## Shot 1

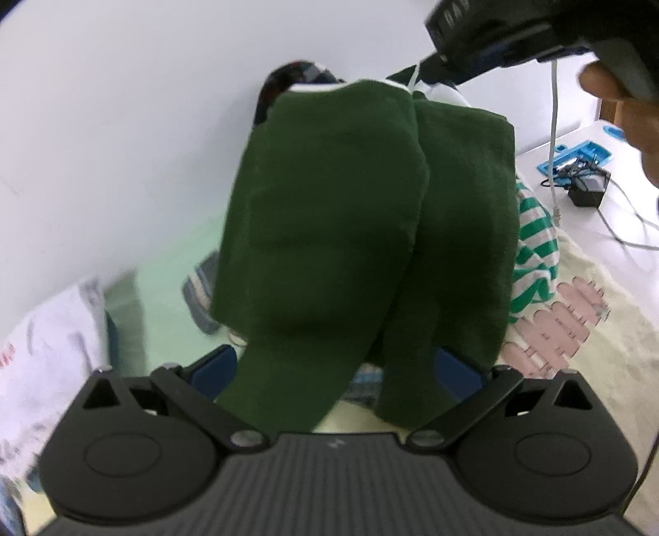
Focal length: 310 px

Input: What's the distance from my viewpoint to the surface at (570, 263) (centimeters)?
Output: The surface at (570, 263) lies at roughly 22.2 centimeters from the camera.
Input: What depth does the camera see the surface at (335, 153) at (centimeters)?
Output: Measured from the camera, the surface at (335, 153) is 20.4 centimeters away.
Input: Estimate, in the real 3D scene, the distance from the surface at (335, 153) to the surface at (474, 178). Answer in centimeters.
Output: A string stretched from the surface at (335, 153) to the surface at (474, 178) would measure 9.9 centimeters.
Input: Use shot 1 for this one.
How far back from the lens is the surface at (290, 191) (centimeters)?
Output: The surface at (290, 191) lies at roughly 20.9 centimeters from the camera.
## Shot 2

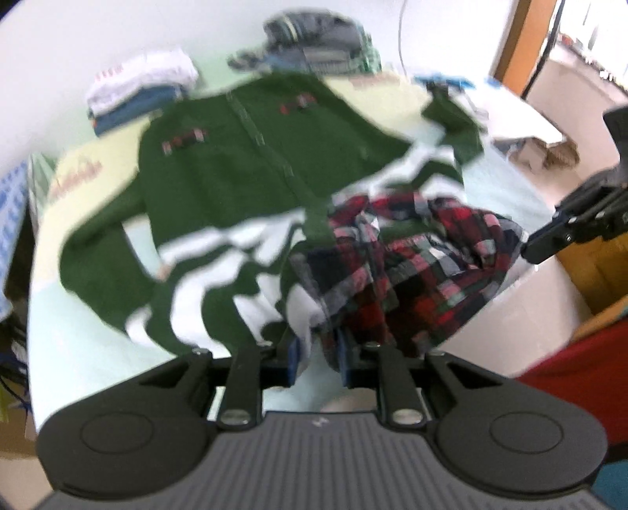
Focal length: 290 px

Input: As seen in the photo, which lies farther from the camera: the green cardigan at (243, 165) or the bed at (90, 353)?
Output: Between the green cardigan at (243, 165) and the bed at (90, 353), the object deeper in the scene is the green cardigan.
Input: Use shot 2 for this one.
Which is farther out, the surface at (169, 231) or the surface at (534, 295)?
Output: Comparing the surface at (534, 295) and the surface at (169, 231), the more distant object is the surface at (534, 295).
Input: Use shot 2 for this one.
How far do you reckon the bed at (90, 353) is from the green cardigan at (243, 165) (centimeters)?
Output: Taking depth into account, the bed at (90, 353) and the green cardigan at (243, 165) are 28.8 centimeters apart.
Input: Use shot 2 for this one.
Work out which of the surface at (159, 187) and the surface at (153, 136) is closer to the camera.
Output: For the surface at (159, 187) versus the surface at (153, 136), closer to the camera is the surface at (159, 187).
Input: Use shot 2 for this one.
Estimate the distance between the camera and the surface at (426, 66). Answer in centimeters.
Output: The distance between the lens and the surface at (426, 66) is 92.7 centimeters.
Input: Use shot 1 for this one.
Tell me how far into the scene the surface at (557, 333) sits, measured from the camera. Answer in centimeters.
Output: In camera coordinates, the surface at (557, 333) has a depth of 19.0 centimeters.
